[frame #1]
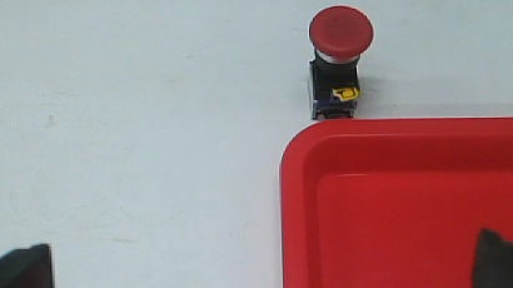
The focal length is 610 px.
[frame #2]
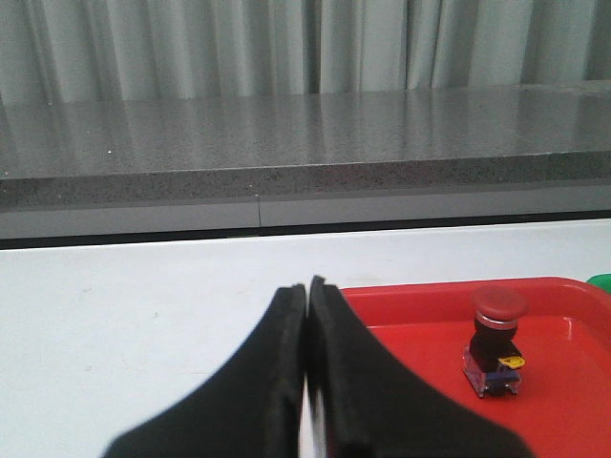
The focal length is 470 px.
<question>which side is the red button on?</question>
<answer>Right</answer>
